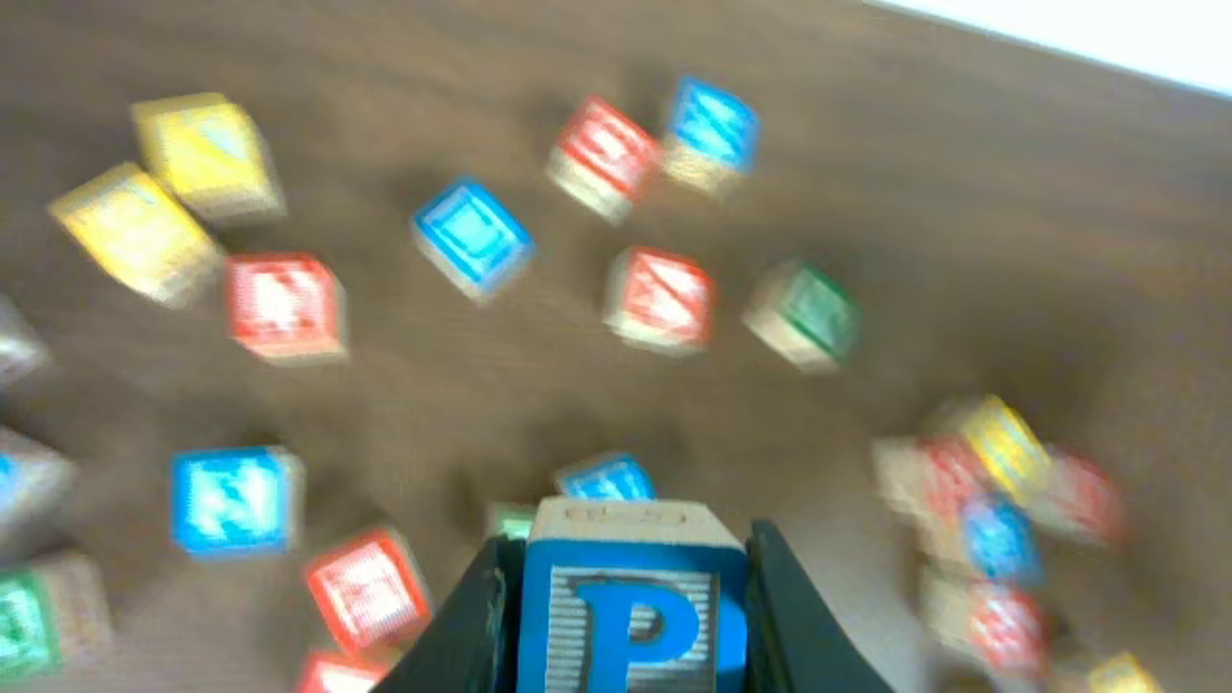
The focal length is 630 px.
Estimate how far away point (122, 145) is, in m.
0.244
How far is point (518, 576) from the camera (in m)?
0.089
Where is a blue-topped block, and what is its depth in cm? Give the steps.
Position in the image: (476, 241)
Edges: (441, 266), (503, 208)
Size in the image = sqrt((503 - 441)^2 + (266 - 208)^2) = 85 px
Physical size: about 3.4 cm
Depth = focal length * physical size / size in the image = 630 * 3.4 / 85 = 25.2 cm
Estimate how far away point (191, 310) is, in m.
0.243
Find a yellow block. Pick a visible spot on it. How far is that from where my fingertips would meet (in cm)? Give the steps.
Where the fingertips would meet: pixel (610, 569), depth: about 9.5 cm
Yellow block: pixel (135, 230), depth: about 21.4 cm
Ahead = object depth - fingertip depth = 21.4 - 9.5 = 11.9 cm
Right of the fingertips: about -16.6 cm
Down from the fingertips: about -7.5 cm
Total distance = sqrt(ahead^2 + right^2 + down^2) = sqrt(11.9^2 + (-16.6)^2 + (-7.5)^2) = 21.8 cm
